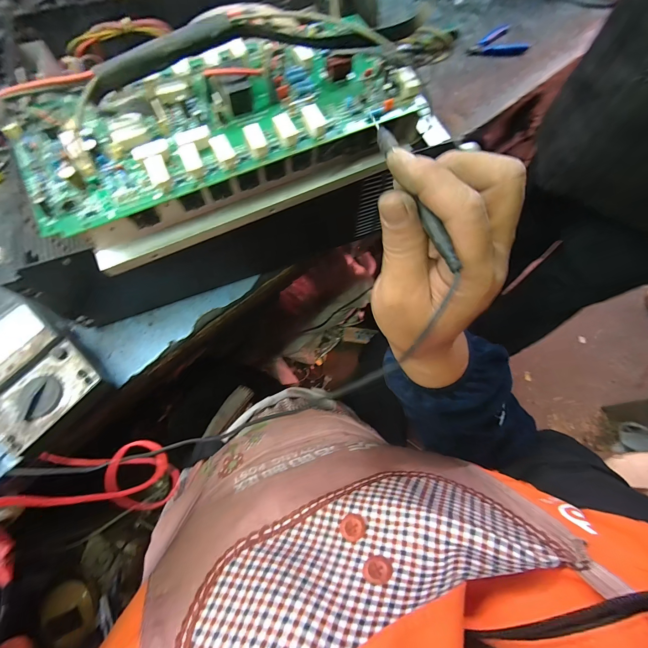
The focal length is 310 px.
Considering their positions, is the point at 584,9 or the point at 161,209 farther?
the point at 584,9

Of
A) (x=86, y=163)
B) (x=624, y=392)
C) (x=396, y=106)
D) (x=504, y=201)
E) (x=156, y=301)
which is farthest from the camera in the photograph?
(x=624, y=392)

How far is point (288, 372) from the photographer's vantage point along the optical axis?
1174 mm

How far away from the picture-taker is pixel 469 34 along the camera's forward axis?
629 mm

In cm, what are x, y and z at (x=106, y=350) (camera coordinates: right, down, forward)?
(-28.8, 3.5, 40.6)

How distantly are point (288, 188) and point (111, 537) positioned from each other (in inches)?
46.88

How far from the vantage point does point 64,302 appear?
1.139 ft

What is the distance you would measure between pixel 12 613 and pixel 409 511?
1.27 m

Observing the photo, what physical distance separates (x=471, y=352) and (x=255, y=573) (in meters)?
0.23

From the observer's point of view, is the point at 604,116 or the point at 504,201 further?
the point at 604,116

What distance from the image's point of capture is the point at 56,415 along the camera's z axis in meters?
0.34

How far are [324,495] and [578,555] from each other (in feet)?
0.51

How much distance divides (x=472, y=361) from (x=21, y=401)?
0.47m

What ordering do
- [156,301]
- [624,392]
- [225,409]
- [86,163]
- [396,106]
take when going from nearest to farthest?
[86,163]
[396,106]
[156,301]
[225,409]
[624,392]

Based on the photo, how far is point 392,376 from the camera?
0.30 metres

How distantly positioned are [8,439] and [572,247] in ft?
2.87

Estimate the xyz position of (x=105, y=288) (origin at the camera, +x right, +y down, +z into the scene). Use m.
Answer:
(-0.286, -0.047, 0.402)

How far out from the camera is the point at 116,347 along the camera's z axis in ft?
1.35

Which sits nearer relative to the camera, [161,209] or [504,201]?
[504,201]

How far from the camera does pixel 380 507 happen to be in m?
0.21

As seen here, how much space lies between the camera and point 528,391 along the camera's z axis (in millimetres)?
1197

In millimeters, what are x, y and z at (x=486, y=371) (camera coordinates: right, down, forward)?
(142, 42, 269)

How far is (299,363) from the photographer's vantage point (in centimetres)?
123.3
